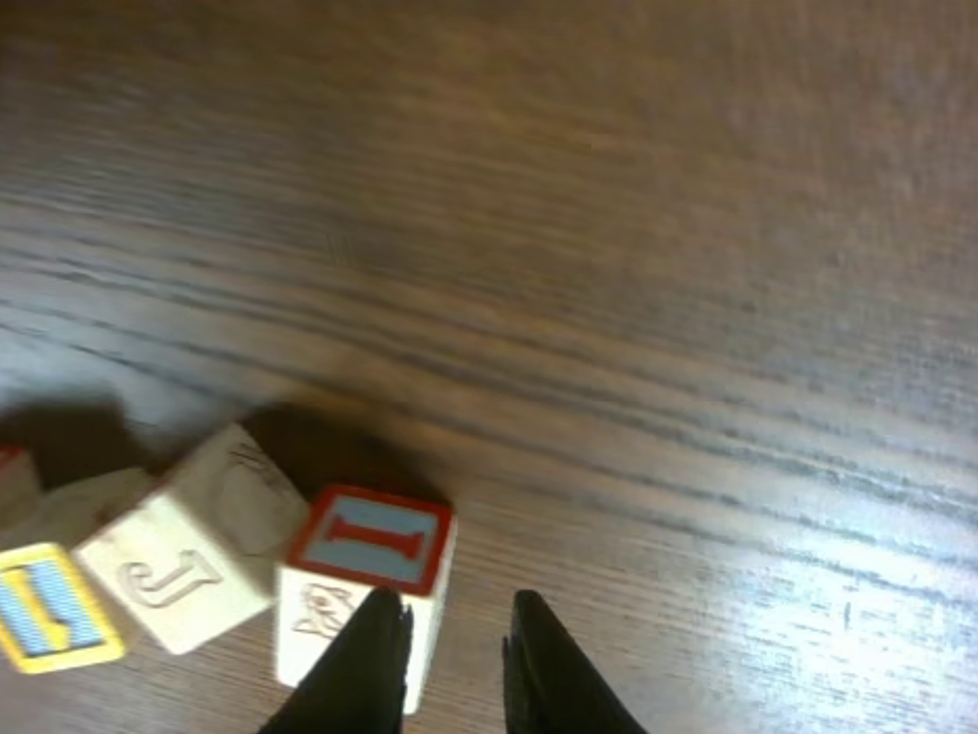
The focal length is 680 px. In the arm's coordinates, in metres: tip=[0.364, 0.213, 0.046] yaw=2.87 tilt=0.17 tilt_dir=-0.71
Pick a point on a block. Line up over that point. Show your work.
Block: at (180, 561)
Where the gripper would land: (490, 452)
Offset right in the picture ≈ -0.056 m
Offset up in the picture ≈ -0.014 m
Picture right, in the arm's axes = (cos(yaw), sin(yaw)) = (cos(2.87), sin(2.87)) = (-0.963, 0.268)
Picture up, in the arm's axes = (-sin(yaw), cos(yaw)) = (-0.268, -0.963)
Move = offset right × picture right + offset up × picture up = -0.056 × (-0.963, 0.268) + (-0.014) × (-0.268, -0.963) = (0.058, -0.002) m
Target = tip + move = (0.364, 0.213) + (0.058, -0.002) = (0.422, 0.211) m
Distance to move = √(0.058² + (-0.002)²) = 0.058 m
Lined up before moving (within 0.02 m)? 0.058 ≥ 0.02, so no
